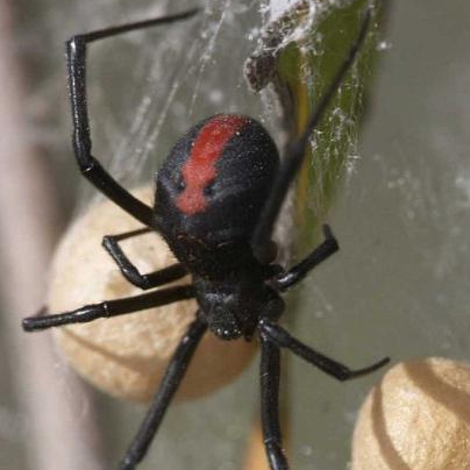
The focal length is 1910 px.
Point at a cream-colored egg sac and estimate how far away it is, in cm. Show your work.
Position in the image: (139, 333)
Edges: (66, 233), (194, 396)
Span in the image = √((194 - 66)² + (396 - 233)²) = 207 px
True span ≈ 1.2 cm
Depth = focal length · true span / span in the image = 1910 · 1.2 / 207 = 11.1 cm
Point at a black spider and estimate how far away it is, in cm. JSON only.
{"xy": [219, 265], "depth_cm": 11.0}
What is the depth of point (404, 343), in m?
0.106
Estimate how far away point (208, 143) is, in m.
0.104
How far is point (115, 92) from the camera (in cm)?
13.7
